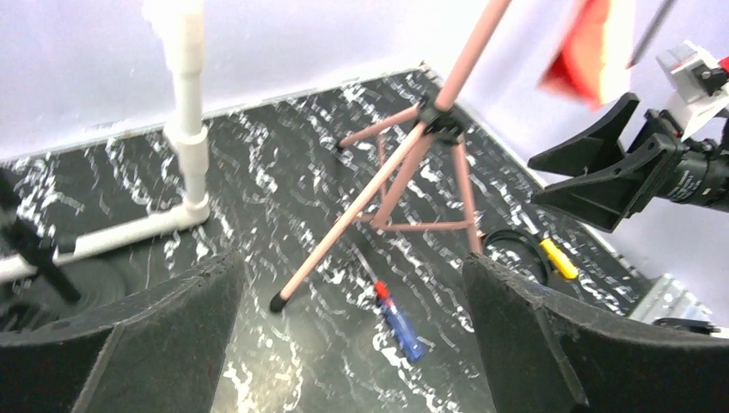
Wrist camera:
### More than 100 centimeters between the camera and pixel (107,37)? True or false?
False

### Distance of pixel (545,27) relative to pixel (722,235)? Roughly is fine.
~50 centimeters

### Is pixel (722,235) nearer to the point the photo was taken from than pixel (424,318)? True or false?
False

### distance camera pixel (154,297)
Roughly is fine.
~9 centimeters

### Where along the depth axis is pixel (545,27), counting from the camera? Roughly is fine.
~76 centimeters

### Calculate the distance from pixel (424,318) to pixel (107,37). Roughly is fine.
~61 centimeters

